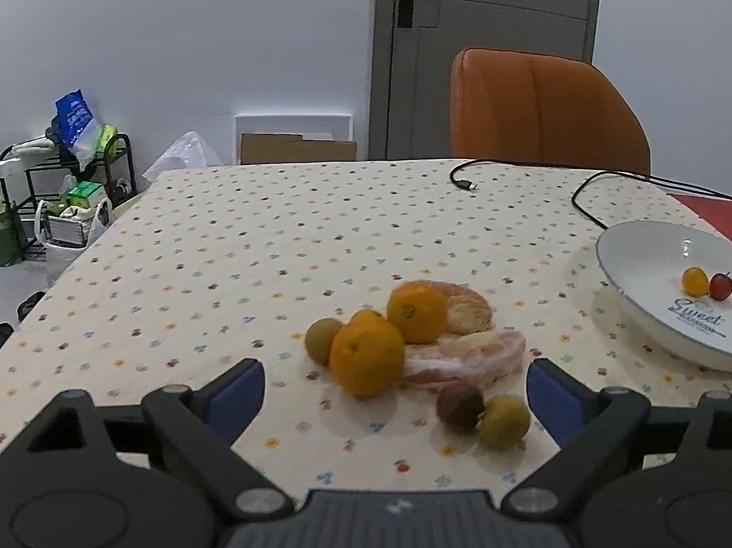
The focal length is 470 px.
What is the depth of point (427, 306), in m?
0.282
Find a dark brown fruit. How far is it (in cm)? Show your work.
Position in the image: (460, 400)
Endpoints: (437, 396), (479, 415)
Span in pixels = sqrt((479 - 437)**2 + (415 - 396)**2) = 46 px
Actual span ~ 2.4 cm
Distance from the camera = focal length * actual span / span in pixels = 470 * 2.4 / 46 = 24.5 cm
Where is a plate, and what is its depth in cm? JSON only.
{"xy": [645, 258], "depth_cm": 38.1}
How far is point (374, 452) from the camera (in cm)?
22.0
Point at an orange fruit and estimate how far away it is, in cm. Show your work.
Position in the image: (419, 309)
Endpoints: (386, 313), (447, 313)
Span in pixels = 447 - 386 = 61 px
Actual span ~ 3.7 cm
Distance from the camera = focal length * actual span / span in pixels = 470 * 3.7 / 61 = 28.5 cm
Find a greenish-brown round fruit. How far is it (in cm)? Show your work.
Position in the image: (321, 332)
Endpoints: (312, 358), (329, 318)
Span in pixels = sqrt((329 - 312)**2 + (358 - 318)**2) = 43 px
Actual span ~ 2.6 cm
Distance from the camera = focal length * actual span / span in pixels = 470 * 2.6 / 43 = 28.4 cm
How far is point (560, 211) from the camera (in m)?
0.508
